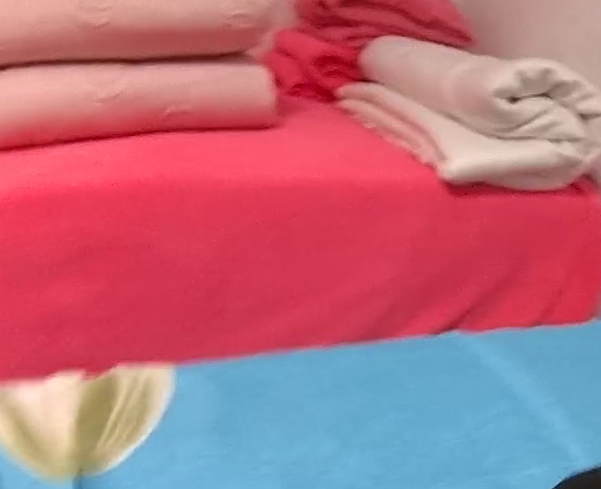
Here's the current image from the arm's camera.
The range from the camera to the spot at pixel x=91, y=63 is 30.7 inches.
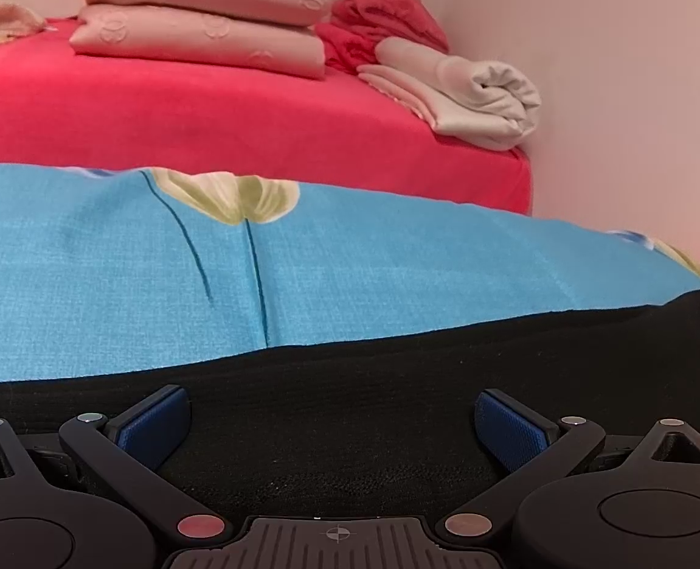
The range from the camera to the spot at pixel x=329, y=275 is 9.4 inches.
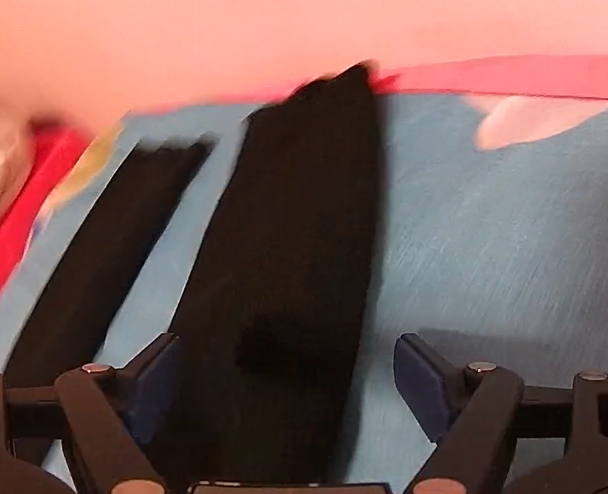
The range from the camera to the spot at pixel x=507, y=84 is 8.3 inches.
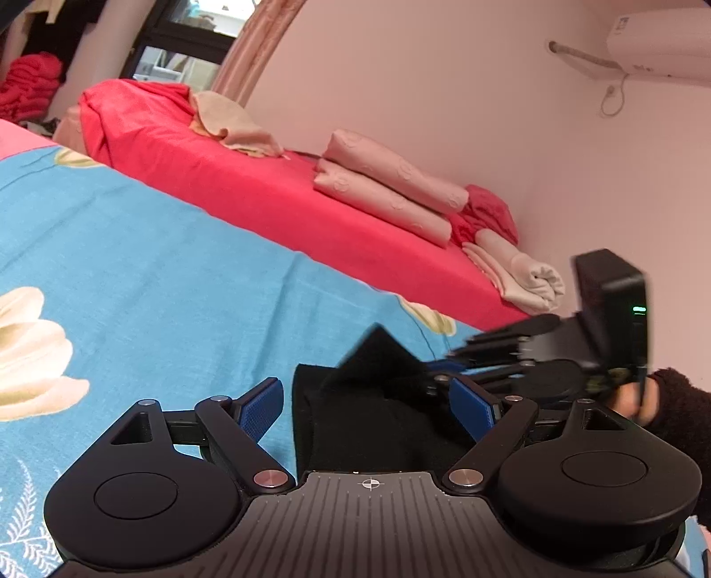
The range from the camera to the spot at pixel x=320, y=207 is 32.7 inches.
